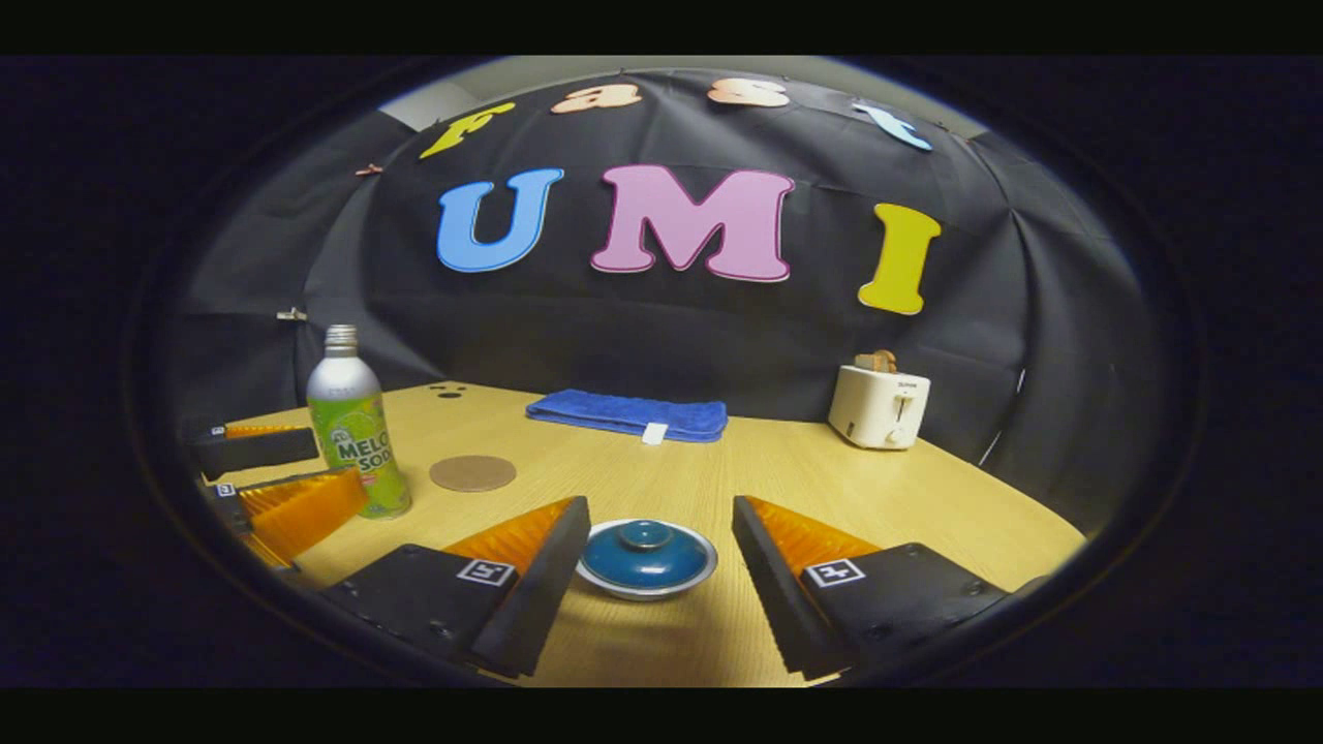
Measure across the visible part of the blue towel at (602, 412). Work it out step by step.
Actual size: about 36.4 cm
Opposite edges: (528, 406), (724, 423)
Size in pixels = sqrt((724 - 528)^2 + (423 - 406)^2) = 197 px
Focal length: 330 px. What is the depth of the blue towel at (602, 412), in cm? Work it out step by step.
Distance from the camera = focal length * actual size / size in pixels = 330 * 36.4 / 197 = 61.0 cm
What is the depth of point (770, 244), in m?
0.547
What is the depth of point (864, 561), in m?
0.069
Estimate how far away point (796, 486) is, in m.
0.367
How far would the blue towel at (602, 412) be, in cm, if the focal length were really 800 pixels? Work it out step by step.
Distance from the camera = focal length * actual size / size in pixels = 800 * 36.4 / 197 = 147.8 cm
